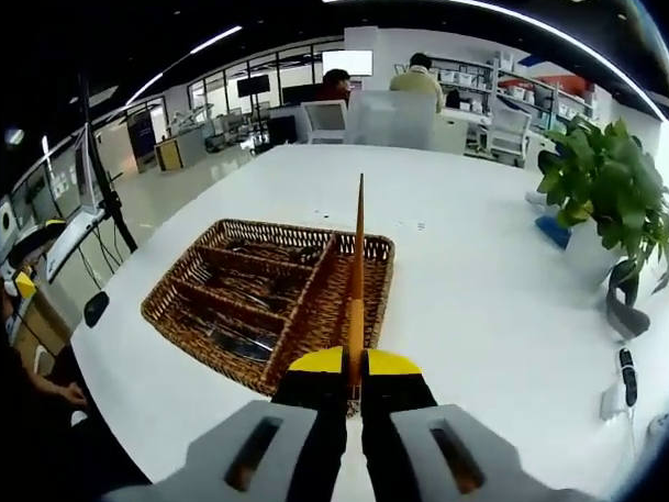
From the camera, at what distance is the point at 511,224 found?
1.403 ft

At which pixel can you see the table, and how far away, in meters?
(470, 308), 0.287 meters

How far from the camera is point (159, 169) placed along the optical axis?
4609mm

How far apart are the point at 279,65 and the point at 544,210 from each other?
633.9 centimetres

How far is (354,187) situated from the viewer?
0.608m

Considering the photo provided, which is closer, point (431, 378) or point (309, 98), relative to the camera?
point (431, 378)

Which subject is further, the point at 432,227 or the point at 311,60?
the point at 311,60

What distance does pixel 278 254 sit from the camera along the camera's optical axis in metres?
0.405

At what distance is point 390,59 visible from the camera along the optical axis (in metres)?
3.574

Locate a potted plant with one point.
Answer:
(602, 198)

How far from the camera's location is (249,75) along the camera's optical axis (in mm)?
4528

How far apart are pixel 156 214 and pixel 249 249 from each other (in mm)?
3395

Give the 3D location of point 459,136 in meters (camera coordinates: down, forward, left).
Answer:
(-1.333, 2.176, -1.439)

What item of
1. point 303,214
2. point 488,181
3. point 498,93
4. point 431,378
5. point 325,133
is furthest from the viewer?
point 498,93

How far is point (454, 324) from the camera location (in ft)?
0.894

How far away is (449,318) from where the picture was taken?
282mm

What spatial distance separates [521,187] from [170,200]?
407.0 cm

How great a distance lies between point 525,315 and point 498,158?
8.450 feet

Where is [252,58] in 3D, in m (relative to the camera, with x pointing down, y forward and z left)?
(-4.948, 4.195, 2.271)

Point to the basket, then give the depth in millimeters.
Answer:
[267,302], 328 millimeters
